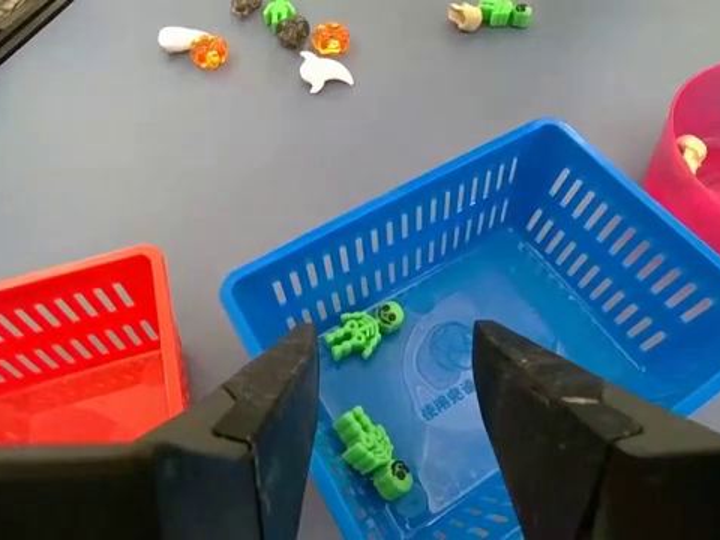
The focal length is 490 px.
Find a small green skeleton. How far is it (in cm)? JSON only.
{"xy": [354, 338], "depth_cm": 20.0}
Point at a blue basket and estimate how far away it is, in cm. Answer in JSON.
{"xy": [521, 240], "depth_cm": 23.5}
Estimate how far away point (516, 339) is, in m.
0.09
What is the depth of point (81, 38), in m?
0.33
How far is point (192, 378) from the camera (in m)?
0.21
